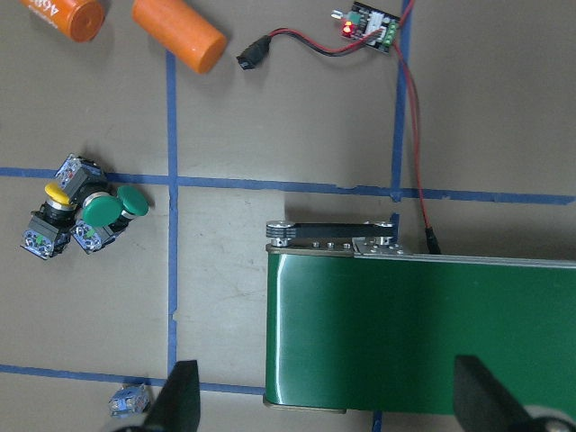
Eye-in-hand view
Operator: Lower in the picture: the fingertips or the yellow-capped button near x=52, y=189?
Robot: the fingertips
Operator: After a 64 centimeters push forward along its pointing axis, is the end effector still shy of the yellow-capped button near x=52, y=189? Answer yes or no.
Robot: no
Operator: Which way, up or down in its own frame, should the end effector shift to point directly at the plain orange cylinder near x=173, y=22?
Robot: up
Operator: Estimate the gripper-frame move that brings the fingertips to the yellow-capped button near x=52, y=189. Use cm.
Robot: left: 25.7 centimeters; up: 5.8 centimeters; forward: 27.4 centimeters
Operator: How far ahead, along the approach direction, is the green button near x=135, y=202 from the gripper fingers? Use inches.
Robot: 11.1 inches
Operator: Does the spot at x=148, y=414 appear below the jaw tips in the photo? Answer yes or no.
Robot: yes
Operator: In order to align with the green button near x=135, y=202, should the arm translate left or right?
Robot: left
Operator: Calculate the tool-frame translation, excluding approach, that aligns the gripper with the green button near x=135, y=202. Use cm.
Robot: left: 17.5 centimeters; up: 4.3 centimeters
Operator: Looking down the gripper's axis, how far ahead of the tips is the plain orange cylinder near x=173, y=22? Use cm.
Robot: 25.4 centimeters
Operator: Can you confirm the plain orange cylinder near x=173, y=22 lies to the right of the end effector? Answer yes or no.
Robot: no
